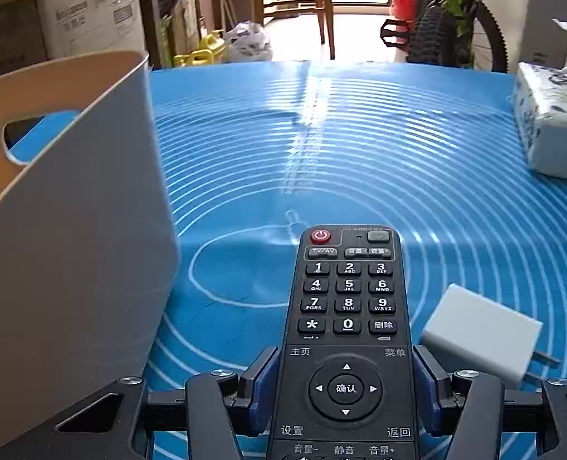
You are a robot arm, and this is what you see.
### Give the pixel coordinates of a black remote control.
348,293

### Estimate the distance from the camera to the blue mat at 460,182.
10.3 inches

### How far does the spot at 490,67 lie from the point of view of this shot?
47.9 inches

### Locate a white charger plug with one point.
482,335

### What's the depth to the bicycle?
23.7 inches

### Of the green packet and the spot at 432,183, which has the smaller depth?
not found

